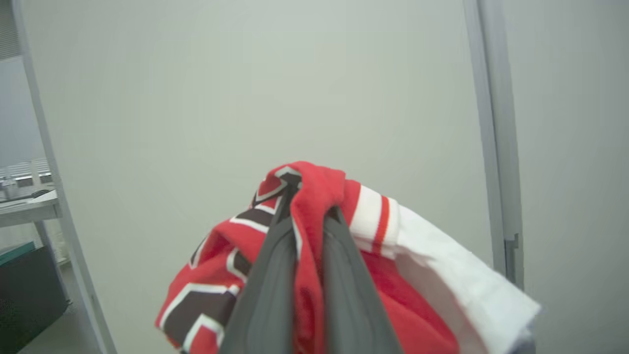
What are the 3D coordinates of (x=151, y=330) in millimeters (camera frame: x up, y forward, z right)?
(-399, 583, -410)

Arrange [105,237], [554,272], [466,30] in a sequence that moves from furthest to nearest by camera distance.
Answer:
1. [105,237]
2. [554,272]
3. [466,30]

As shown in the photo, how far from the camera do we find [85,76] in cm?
52.7

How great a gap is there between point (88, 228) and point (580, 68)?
1.15m

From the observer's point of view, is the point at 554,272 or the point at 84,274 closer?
the point at 554,272

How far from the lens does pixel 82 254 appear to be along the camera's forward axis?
586 mm

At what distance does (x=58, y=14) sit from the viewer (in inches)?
20.16

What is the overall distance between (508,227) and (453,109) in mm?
282

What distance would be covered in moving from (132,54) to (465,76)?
711 mm

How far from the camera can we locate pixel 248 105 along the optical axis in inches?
20.17

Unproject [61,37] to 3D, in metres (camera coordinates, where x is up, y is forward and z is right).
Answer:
(0.313, 0.519, -0.591)

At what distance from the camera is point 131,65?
51.8cm

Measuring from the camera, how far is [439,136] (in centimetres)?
49.1

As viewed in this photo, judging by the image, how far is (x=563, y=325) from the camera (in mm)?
516

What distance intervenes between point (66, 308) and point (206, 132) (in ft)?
6.27

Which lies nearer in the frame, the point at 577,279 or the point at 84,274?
the point at 577,279

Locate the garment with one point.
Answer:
[388,280]

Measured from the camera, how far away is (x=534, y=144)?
18.73 inches
